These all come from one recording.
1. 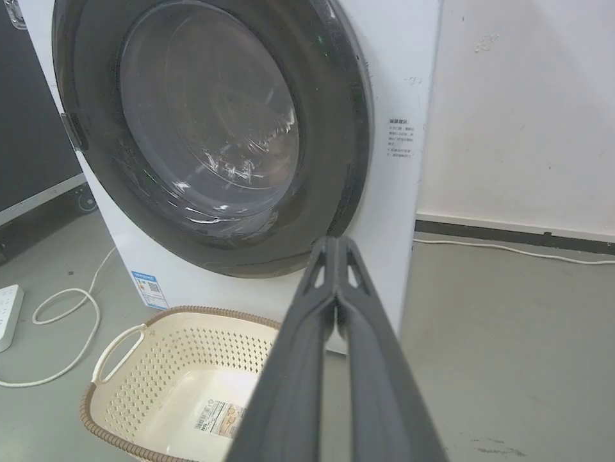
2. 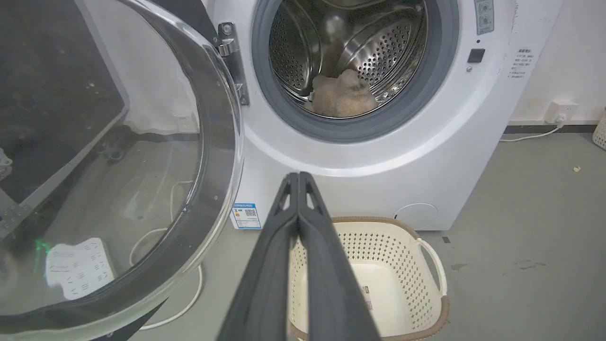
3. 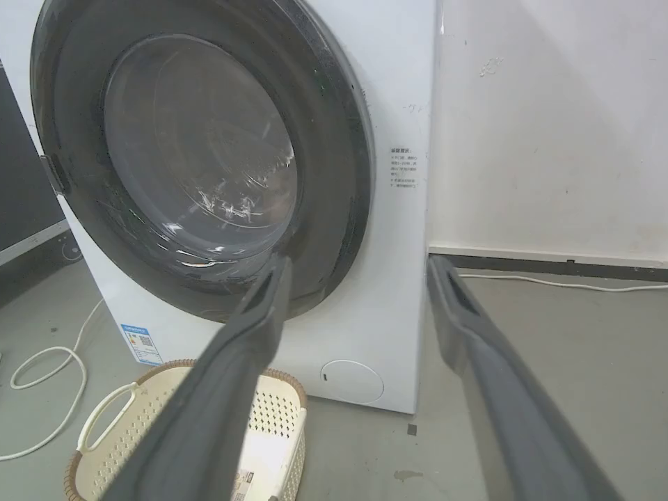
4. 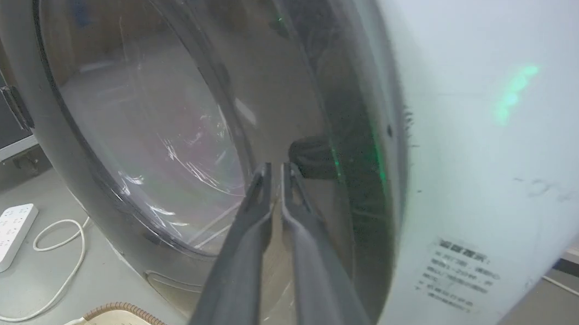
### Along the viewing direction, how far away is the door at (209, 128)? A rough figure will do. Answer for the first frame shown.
508 millimetres

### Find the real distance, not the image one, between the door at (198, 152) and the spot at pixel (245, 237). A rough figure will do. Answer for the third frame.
143 millimetres

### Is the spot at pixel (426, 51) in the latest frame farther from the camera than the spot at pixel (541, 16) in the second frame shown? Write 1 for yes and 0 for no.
0

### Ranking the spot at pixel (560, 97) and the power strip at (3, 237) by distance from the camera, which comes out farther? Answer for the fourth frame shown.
the power strip at (3, 237)

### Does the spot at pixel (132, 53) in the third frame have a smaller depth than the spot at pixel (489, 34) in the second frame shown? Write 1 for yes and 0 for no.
0

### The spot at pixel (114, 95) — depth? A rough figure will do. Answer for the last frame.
303 millimetres

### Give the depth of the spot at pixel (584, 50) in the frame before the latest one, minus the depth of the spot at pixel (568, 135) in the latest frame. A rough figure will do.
599 millimetres

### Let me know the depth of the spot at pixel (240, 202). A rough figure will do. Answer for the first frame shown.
550 millimetres

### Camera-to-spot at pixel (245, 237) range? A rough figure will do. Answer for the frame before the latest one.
551 millimetres

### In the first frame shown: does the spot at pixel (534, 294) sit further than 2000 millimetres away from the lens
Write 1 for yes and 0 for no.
0

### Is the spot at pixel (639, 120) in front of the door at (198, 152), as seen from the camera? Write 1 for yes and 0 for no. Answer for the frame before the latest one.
0

